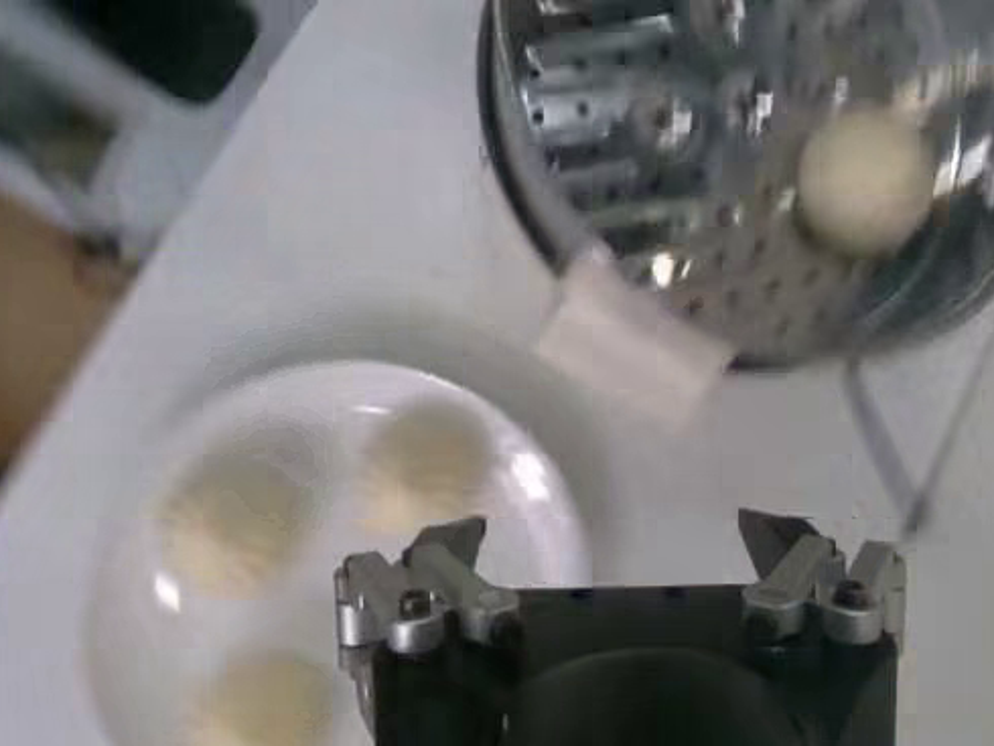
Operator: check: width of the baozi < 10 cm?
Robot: Yes
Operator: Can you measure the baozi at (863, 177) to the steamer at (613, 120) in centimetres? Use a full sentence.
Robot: The vector from the baozi to the steamer has a length of 13.3 cm.
